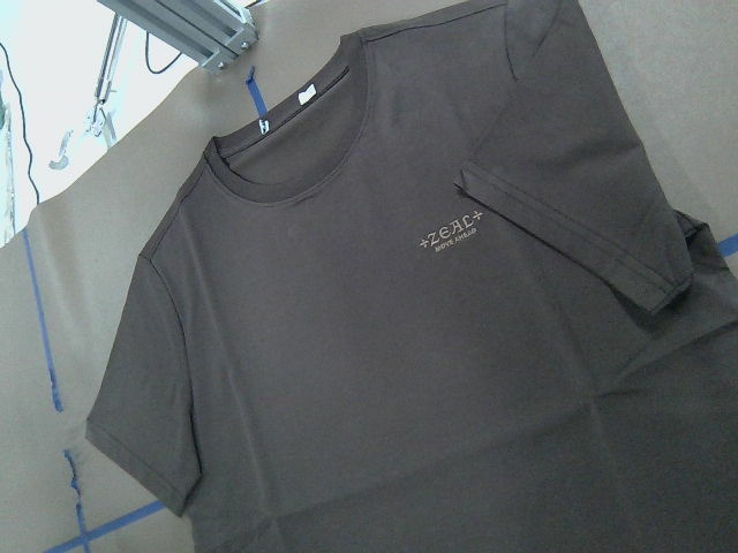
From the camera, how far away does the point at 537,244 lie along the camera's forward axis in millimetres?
381

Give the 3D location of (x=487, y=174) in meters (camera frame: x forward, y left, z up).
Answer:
(0.403, -0.088, 0.076)

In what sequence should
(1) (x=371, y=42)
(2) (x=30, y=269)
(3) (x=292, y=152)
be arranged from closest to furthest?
1. (1) (x=371, y=42)
2. (3) (x=292, y=152)
3. (2) (x=30, y=269)

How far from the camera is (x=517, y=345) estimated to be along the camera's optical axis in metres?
0.380

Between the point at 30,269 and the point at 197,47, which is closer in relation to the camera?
the point at 197,47

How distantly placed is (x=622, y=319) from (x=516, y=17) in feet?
0.787

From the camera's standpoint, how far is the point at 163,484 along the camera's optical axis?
53.0 cm

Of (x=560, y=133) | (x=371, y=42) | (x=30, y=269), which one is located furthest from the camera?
(x=30, y=269)

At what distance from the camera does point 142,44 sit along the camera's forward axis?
2.629 feet

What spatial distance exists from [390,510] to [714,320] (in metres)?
0.264

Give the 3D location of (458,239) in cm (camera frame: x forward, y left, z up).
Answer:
(41.1, -6.8, 2.8)

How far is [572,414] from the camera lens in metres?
0.357

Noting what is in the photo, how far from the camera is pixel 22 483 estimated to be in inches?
25.37

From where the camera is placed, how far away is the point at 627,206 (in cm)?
35.4

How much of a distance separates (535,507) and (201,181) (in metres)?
0.429

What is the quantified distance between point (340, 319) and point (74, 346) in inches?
14.49

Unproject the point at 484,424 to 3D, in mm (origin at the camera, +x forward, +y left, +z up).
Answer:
(385, -82, -108)

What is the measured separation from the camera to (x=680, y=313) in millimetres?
335

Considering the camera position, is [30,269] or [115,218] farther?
[30,269]

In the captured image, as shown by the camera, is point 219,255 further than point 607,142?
Yes

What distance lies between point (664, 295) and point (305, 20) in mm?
398

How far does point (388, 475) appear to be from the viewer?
41.6 cm

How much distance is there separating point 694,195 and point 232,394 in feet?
1.336
